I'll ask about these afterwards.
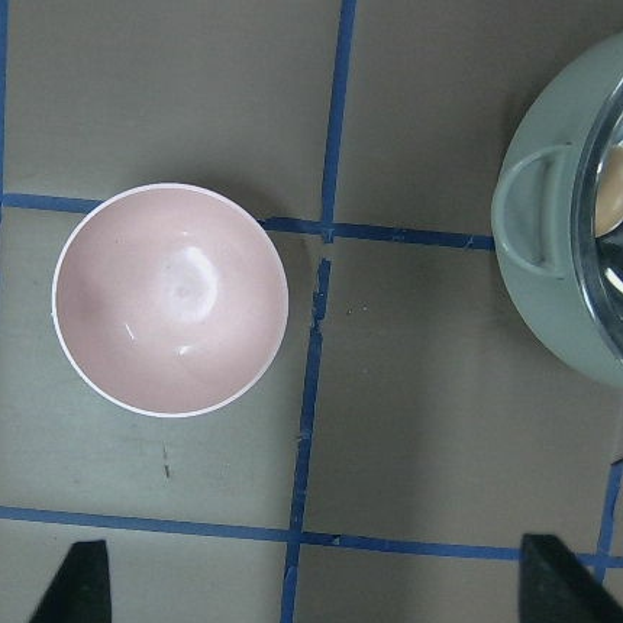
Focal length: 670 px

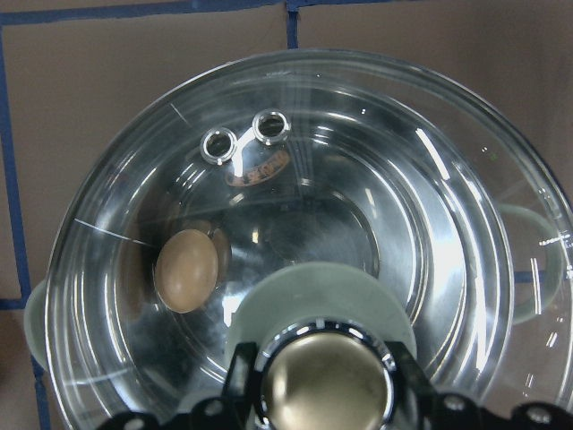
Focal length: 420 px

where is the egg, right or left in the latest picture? left
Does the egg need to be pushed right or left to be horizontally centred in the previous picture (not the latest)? left
